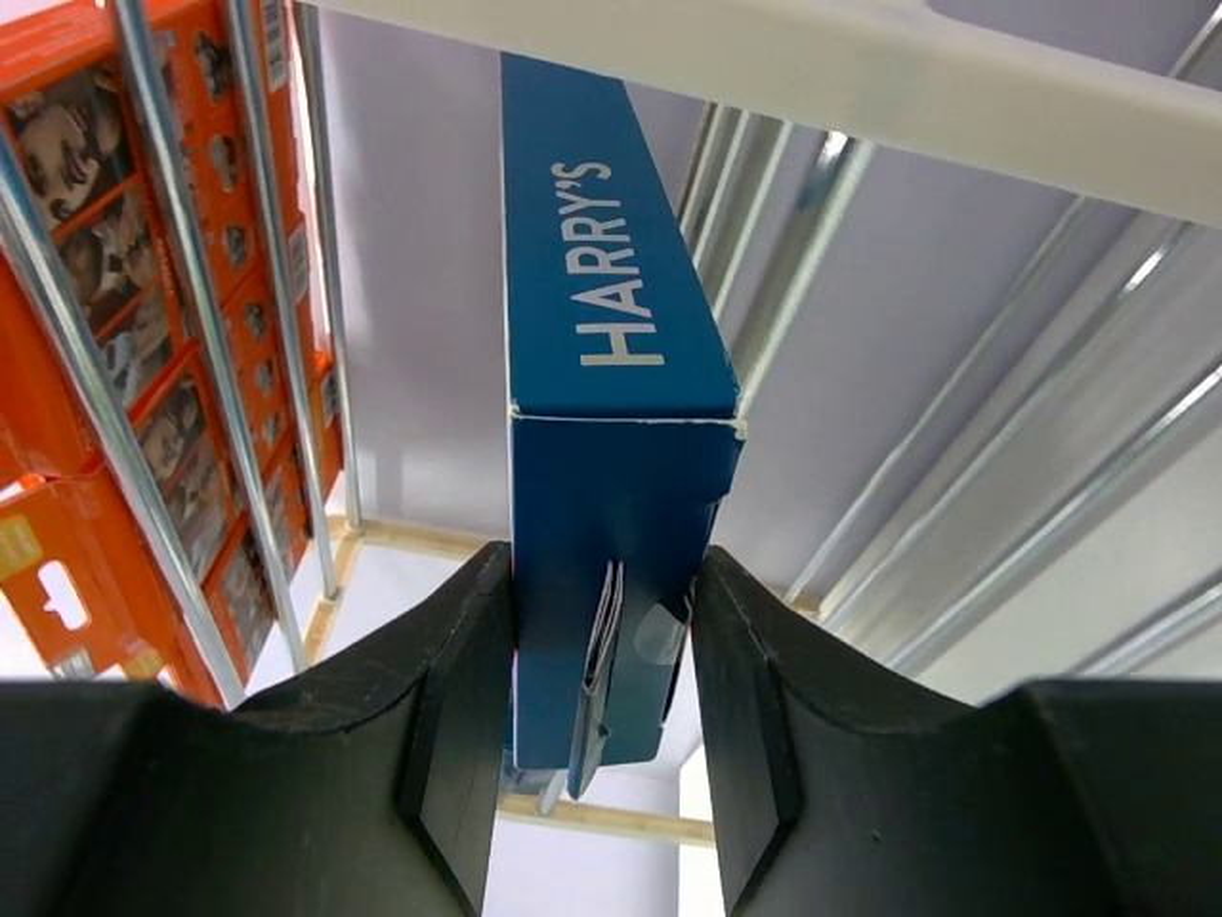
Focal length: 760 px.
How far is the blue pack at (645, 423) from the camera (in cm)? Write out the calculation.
Physical size ≈ 3.3 cm
Edges: (509, 426), (738, 421)
Size in pixels = √((738 - 509)² + (426 - 421)²) = 229 px
Depth = focal length × physical size / size in pixels = 760 × 3.3 / 229 = 11.0 cm
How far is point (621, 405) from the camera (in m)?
0.108
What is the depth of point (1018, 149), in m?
0.122
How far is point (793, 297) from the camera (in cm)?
15.2
